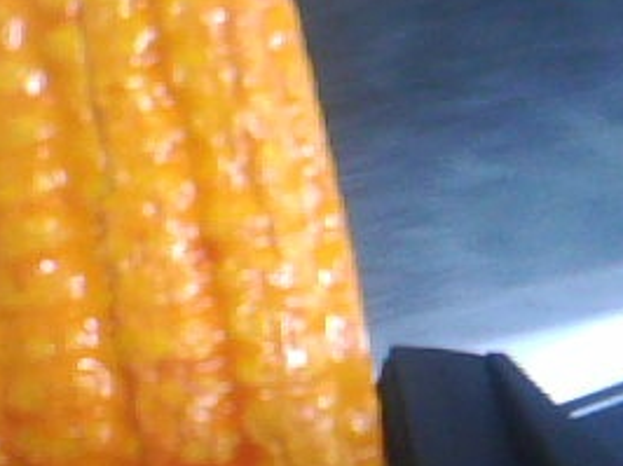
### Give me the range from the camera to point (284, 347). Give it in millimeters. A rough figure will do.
91

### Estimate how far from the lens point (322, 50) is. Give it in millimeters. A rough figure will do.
180

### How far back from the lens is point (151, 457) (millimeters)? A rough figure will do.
88

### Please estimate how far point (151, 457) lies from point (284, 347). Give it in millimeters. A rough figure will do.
13

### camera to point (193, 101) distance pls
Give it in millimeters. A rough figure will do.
89

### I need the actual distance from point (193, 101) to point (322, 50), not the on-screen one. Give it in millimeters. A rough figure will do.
93

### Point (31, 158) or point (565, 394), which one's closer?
point (31, 158)

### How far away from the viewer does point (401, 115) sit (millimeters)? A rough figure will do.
184

